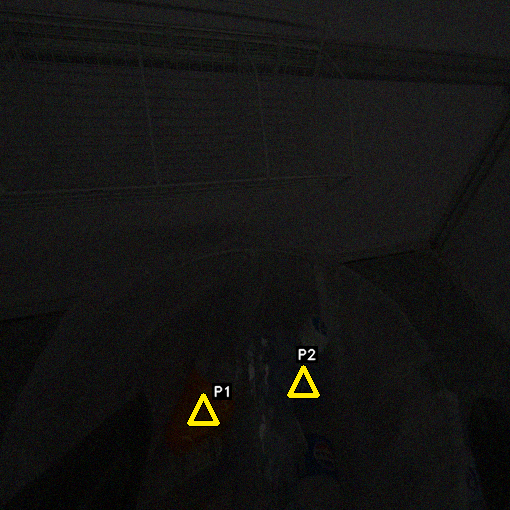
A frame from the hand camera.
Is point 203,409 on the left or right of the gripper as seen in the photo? left
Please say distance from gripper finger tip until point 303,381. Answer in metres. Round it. 0.24
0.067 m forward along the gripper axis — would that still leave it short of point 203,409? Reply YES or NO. YES
